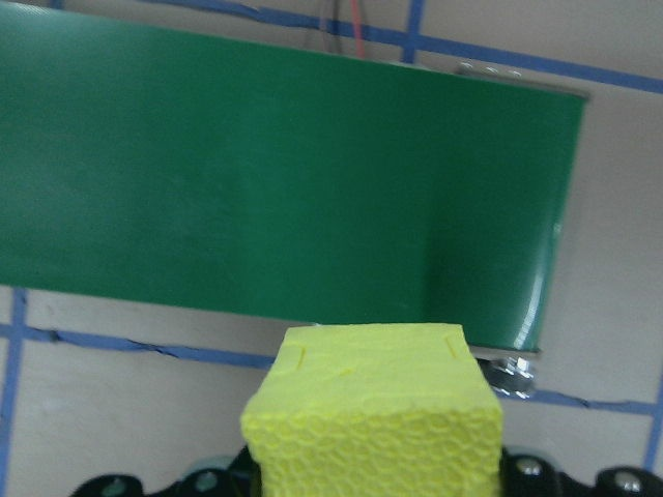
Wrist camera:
Q: How much distance separates the camera from the block at (373, 415)? Reply in plain English.
A: The block at (373, 415) sits 11.9 cm from the camera.
Q: what depth is pixel (357, 221) at
Reply in plain English.
A: Looking through the camera, pixel (357, 221) is about 26.9 cm away.
Q: Tell me how far into the scene pixel (85, 405) sits, measured from the camera. Reply in plain English.
A: The camera is separated from pixel (85, 405) by 33.9 cm.
Q: Would you say pixel (2, 324) or pixel (366, 98) is farther from the camera? Reply in plain English.
A: Out of pixel (2, 324) and pixel (366, 98), the one further from the camera is pixel (2, 324).
Q: Please tell me the depth of pixel (165, 242) as seen from the camera. Reply in plain English.
A: Along the camera's viewing axis, pixel (165, 242) is 26.3 cm out.
Q: Say whether pixel (565, 449) is located less than 53 cm from the camera that shot this.
A: yep
Q: Camera-to-pixel (63, 32) range? Reply in plain English.
A: The picture puts pixel (63, 32) at a depth of 25.1 cm.
